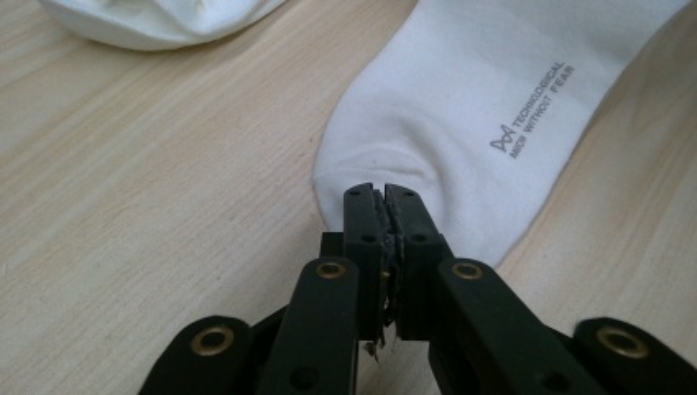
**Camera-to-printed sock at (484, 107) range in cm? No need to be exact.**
Approximately 14 cm

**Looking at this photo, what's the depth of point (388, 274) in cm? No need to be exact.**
Approximately 7 cm

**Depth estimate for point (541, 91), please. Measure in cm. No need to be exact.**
Approximately 14 cm

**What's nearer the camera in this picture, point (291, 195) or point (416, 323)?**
Point (416, 323)

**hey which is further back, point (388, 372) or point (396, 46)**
Point (396, 46)

